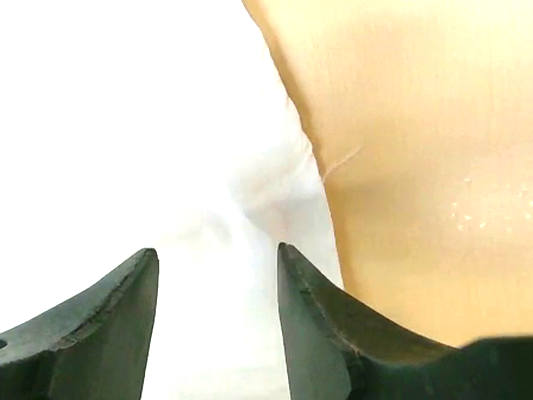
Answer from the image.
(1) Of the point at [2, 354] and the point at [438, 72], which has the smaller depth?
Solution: the point at [2, 354]
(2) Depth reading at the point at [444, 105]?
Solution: 0.148 m
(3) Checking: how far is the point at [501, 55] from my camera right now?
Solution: 0.140 m
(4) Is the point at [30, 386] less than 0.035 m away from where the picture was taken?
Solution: no
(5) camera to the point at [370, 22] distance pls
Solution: 0.146 m
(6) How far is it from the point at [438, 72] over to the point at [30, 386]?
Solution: 0.135 m
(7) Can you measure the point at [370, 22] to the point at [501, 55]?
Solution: 0.039 m
